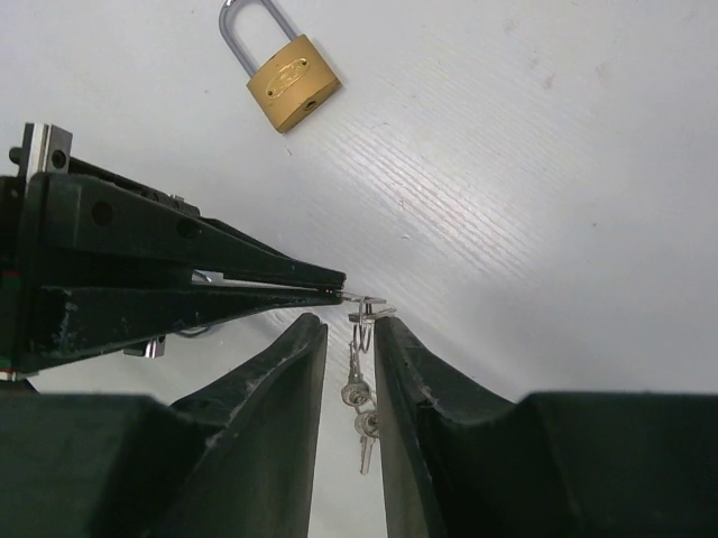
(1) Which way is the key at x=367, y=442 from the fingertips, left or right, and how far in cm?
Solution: 1.0 centimeters to the right
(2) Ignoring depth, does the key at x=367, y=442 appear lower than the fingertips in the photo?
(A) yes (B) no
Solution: A
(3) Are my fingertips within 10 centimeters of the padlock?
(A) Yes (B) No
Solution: B
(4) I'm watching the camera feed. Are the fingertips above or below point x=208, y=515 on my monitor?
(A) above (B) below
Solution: A
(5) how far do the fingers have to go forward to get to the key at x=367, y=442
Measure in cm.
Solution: 1.9 centimeters
